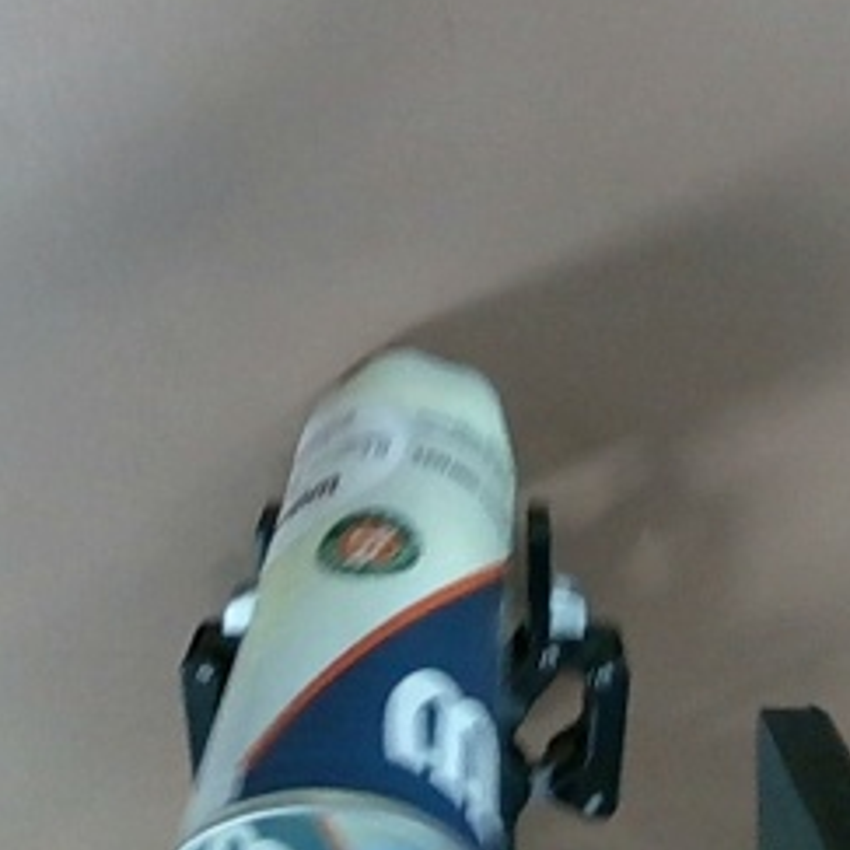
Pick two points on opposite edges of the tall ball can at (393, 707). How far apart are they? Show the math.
True size ≈ 6.7 cm
Edges: (237, 658), (501, 742)
Size in the image = √((501 − 237)² + (742 − 658)²) = 277 px
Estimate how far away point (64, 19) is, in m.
0.428
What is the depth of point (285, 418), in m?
0.483
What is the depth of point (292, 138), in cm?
44.0
